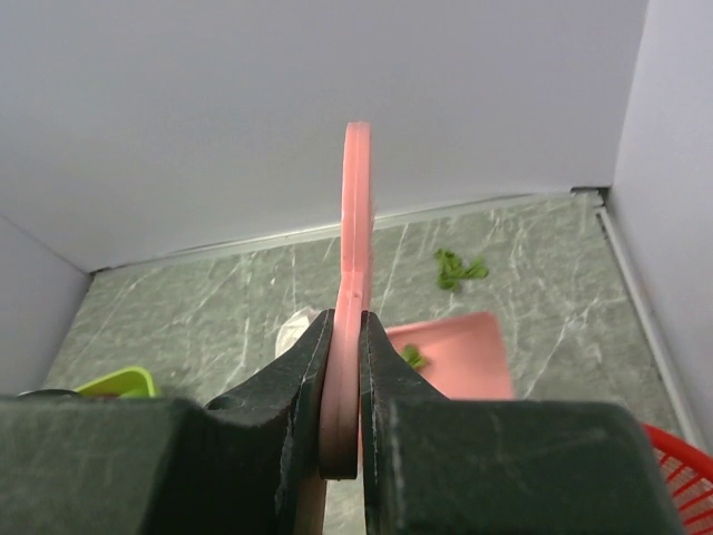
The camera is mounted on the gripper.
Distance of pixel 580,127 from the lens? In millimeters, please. 692 millimeters
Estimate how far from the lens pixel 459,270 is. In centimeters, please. 75.2 centimeters
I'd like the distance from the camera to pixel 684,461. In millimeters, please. 342 millimeters
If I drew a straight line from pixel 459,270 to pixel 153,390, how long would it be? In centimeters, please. 54.5 centimeters
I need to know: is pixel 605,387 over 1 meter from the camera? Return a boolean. false
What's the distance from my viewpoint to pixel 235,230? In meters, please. 0.946 meters
